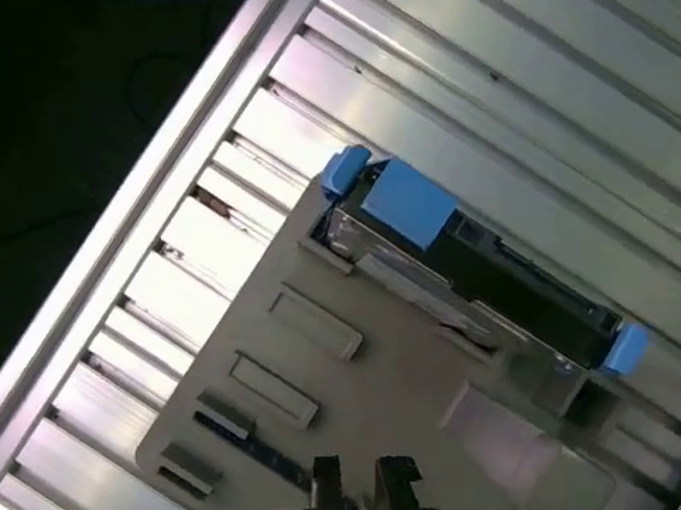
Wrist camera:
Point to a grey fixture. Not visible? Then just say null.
x=399, y=375
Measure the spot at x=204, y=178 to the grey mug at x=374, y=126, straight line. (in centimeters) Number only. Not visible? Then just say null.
null
